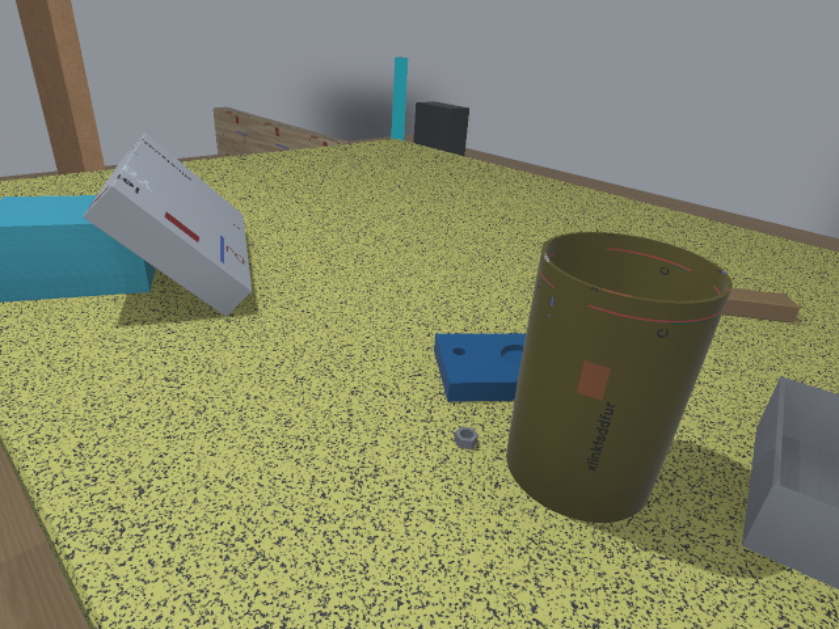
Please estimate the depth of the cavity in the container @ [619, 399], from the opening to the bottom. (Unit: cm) 9.2
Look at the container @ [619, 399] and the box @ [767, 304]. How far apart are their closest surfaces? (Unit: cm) 18.6
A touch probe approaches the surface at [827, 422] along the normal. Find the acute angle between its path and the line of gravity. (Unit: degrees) 90
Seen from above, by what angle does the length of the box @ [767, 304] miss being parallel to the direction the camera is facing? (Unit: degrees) 84
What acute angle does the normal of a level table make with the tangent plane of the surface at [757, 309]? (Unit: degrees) 1
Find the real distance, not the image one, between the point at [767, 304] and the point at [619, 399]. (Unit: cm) 27.4
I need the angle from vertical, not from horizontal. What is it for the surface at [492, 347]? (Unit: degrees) 90
